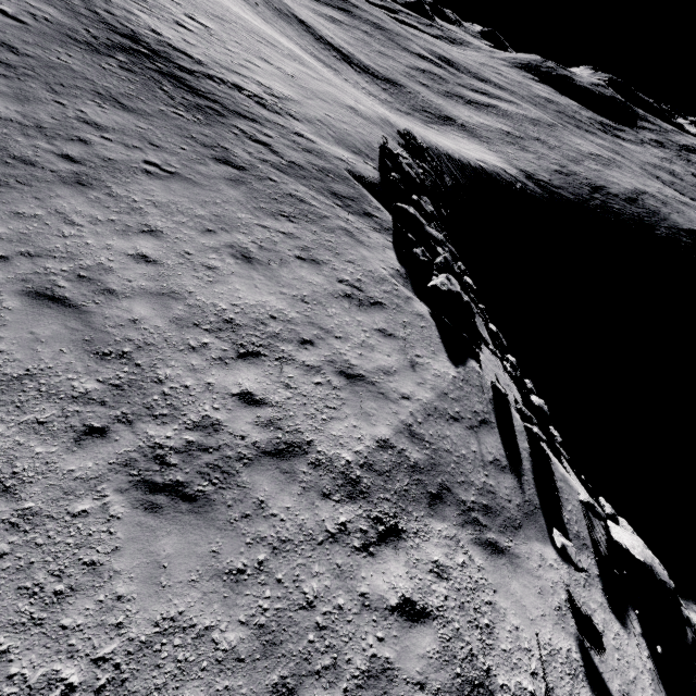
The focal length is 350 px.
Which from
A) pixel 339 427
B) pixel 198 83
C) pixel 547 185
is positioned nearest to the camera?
pixel 339 427

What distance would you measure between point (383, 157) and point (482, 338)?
12.7m

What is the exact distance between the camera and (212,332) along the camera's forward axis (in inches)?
275

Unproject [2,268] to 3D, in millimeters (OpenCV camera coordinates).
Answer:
(-6193, -1434, 6242)

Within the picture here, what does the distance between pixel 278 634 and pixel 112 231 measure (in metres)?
8.34

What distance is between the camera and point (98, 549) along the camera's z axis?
4.24m

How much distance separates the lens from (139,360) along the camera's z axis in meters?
6.04

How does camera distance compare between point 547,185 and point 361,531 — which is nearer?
point 361,531

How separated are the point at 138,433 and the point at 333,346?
4184 mm

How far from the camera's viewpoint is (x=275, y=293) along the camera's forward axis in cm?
841

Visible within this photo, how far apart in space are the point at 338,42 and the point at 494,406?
86.4 meters

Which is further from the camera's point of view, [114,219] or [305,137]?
[305,137]

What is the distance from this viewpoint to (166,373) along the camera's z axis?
6051mm

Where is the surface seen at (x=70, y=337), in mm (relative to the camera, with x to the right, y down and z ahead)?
(-4681, -174, 5863)

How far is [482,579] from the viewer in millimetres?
5977

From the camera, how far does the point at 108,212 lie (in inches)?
320

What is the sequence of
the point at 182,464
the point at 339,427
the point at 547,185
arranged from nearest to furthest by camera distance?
the point at 182,464 < the point at 339,427 < the point at 547,185

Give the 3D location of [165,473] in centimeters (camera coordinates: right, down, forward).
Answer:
(-263, 182, 503)

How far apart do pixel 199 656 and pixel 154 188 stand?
10116 millimetres

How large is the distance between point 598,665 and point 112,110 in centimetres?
1820

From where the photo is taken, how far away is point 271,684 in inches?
157

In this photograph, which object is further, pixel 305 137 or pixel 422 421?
pixel 305 137

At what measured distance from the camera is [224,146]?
1237cm
